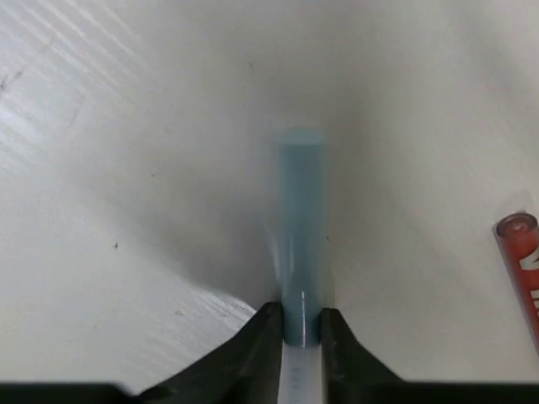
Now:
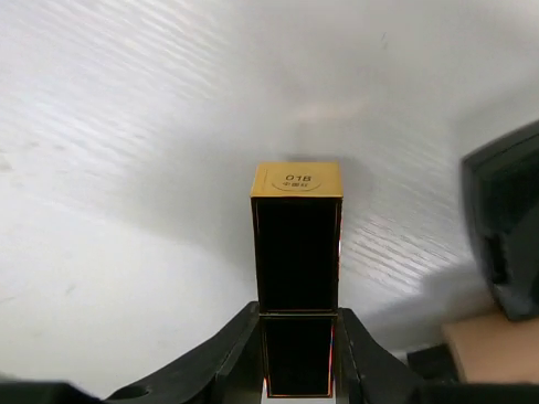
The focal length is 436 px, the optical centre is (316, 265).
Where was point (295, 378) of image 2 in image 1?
moved
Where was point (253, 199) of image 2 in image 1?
moved
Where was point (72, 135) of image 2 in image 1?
out of view
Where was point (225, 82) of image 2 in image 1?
out of view
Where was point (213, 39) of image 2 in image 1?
out of view
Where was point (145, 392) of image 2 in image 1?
on the gripper
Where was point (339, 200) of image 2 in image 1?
moved
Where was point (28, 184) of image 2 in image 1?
out of view
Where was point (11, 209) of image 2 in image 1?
out of view
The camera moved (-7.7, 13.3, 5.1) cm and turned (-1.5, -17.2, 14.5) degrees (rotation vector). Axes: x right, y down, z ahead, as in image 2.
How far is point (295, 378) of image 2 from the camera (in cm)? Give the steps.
Same point in image 1: it moved, so can't triangulate
Depth by eye ≈ 15.3 cm
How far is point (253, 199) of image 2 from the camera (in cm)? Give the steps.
Same point in image 1: it moved, so can't triangulate
Depth by eye ≈ 11.7 cm
